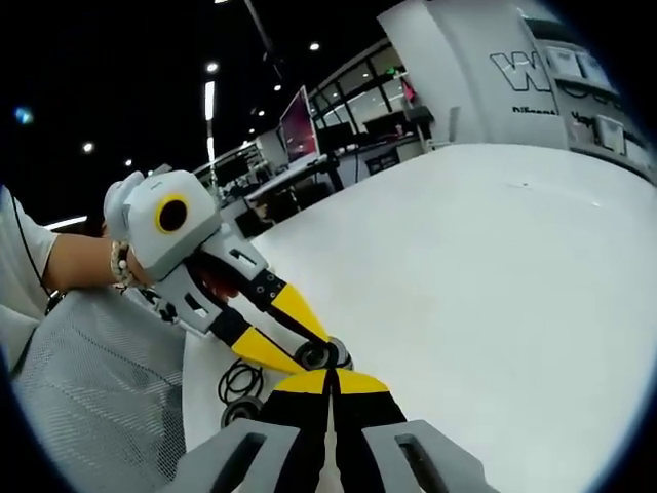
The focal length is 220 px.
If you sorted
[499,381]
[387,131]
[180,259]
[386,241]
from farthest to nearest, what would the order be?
1. [387,131]
2. [386,241]
3. [180,259]
4. [499,381]

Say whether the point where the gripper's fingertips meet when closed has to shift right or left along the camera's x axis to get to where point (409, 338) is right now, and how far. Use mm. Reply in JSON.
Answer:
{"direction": "right", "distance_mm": 52}

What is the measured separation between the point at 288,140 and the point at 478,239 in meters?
0.754

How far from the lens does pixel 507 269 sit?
145 mm

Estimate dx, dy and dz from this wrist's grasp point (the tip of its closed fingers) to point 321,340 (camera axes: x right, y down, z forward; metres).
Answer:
(-0.011, -0.007, 0.012)

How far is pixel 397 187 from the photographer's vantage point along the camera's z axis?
0.436m

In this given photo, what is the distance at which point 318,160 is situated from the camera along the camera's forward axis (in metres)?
0.556

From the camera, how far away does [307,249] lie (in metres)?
0.338

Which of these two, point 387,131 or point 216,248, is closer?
point 216,248

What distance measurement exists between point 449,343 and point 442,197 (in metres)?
0.263

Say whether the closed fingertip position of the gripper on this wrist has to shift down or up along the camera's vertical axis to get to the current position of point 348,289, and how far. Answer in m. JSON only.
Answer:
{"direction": "up", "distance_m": 0.031}

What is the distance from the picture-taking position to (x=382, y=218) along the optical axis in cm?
32.8

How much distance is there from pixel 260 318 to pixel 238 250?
104 mm

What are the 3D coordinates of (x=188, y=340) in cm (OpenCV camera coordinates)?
(-20.8, 11.8, 24.8)

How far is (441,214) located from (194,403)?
375mm

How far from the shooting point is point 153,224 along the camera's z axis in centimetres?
10.6

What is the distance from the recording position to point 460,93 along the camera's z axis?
110.7 centimetres

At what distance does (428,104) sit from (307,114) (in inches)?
66.75

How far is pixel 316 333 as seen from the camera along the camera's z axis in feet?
0.455

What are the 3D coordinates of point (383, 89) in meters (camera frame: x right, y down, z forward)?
(0.692, -2.275, 2.204)

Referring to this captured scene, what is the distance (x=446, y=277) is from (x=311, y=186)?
2.175m

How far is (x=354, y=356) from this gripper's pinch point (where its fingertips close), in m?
0.028

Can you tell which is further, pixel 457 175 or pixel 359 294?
pixel 457 175

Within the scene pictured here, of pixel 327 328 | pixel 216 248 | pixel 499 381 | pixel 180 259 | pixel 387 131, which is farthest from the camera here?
pixel 387 131

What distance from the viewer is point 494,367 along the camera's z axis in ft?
0.304

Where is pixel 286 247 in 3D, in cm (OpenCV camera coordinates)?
(-8.1, -2.1, 38.5)

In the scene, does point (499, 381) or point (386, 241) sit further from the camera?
point (386, 241)
